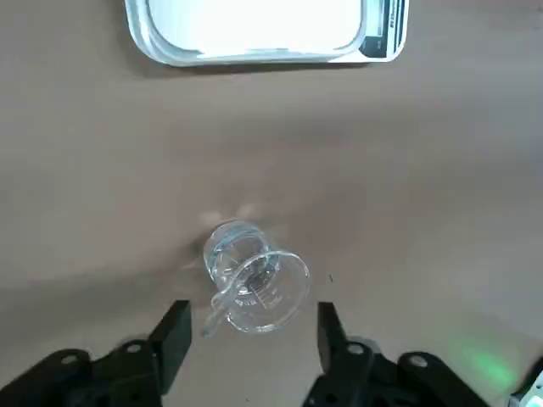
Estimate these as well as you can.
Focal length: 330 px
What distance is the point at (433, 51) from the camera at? 11.7 inches
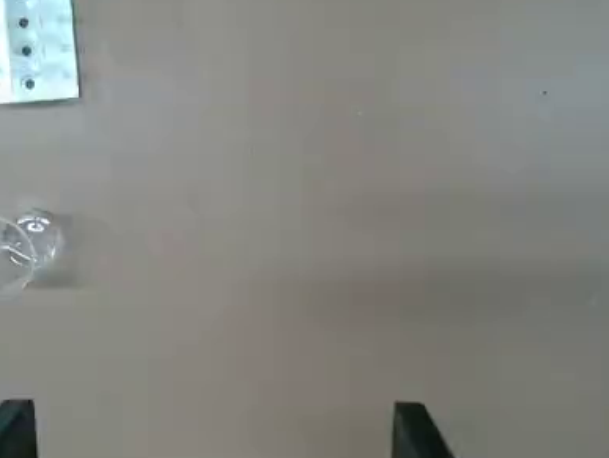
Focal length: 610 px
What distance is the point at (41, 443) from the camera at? 25.3 inches
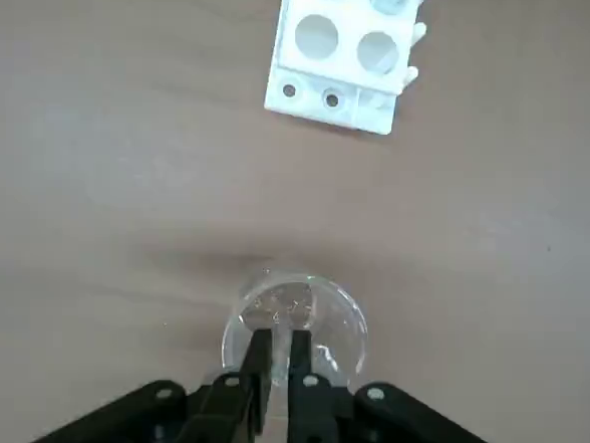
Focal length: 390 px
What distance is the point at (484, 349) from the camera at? 13.0 inches
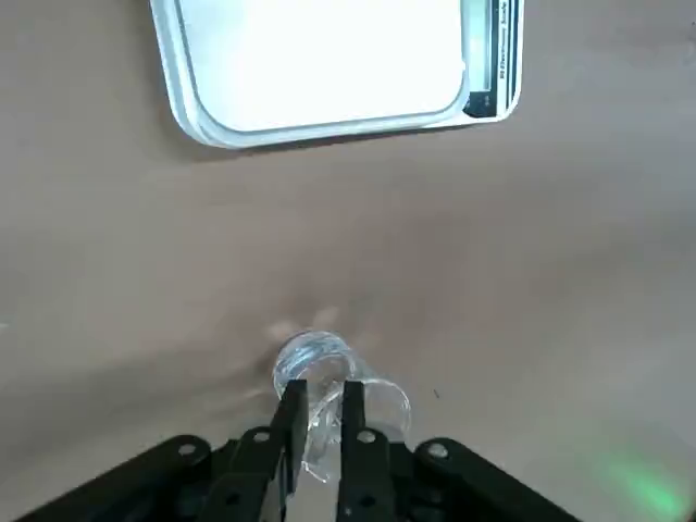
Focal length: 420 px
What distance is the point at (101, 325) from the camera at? 8.4 inches
